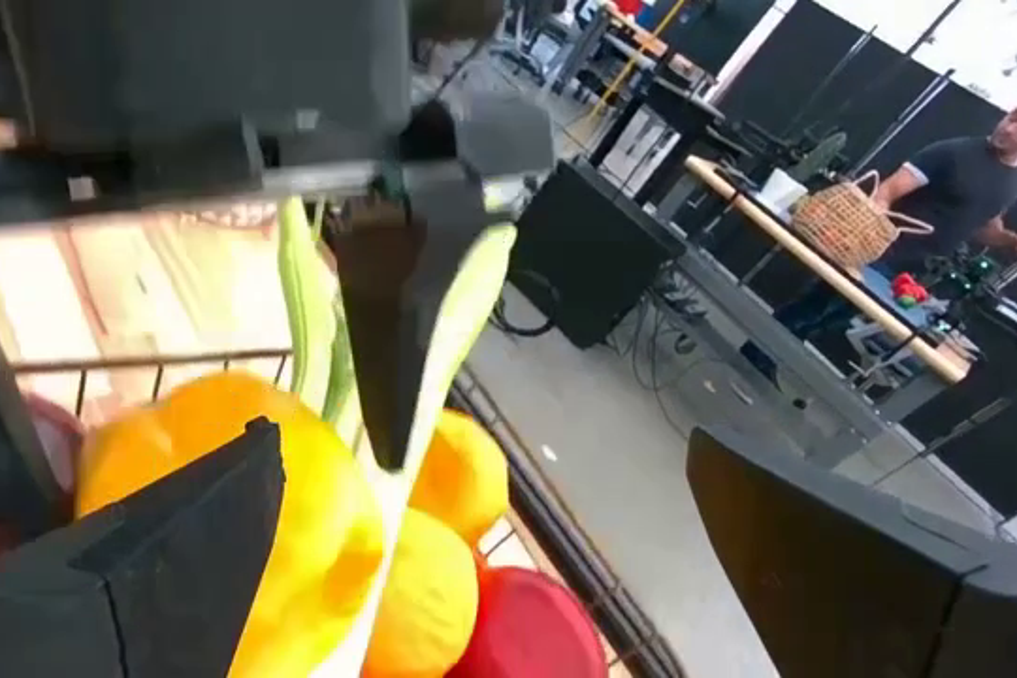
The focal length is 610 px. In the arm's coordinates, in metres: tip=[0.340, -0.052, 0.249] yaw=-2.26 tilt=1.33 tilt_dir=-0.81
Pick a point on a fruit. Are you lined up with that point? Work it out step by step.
Fruit: pixel (326, 552)
Going straight down, the gripper lands at: (337, 647)
Error right in the picture ≈ -0.012 m
Error up in the picture ≈ 0.012 m
Picture right, in the arm's axes = (cos(yaw), sin(yaw)) = (cos(-2.26), sin(-2.26)) = (-0.636, -0.772)
Picture up, in the arm's axes = (-sin(yaw), cos(yaw)) = (0.772, -0.636)
Move = error right · picture right + error up · picture up = -0.012 · (-0.636, -0.772) + 0.012 · (0.772, -0.636) = (0.017, 0.002) m
Target = tip + move = (0.340, -0.052) + (0.017, 0.002) = (0.357, -0.050) m
Distance to move = √(0.017² + 0.002²) = 0.017 m
Lined up (within 0.02 m)? 0.017 < 0.02, so yes
